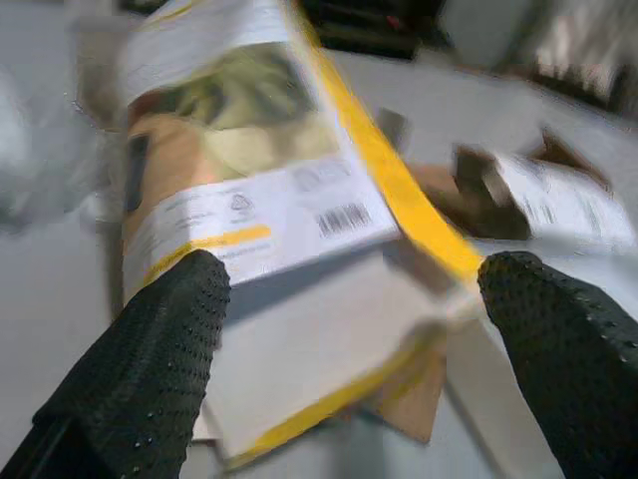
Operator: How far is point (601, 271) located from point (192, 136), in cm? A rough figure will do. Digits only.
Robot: 23
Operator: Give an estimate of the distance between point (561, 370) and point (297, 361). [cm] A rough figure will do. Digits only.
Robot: 7
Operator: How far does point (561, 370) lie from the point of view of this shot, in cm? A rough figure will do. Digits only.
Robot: 7
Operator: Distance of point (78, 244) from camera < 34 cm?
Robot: Yep.
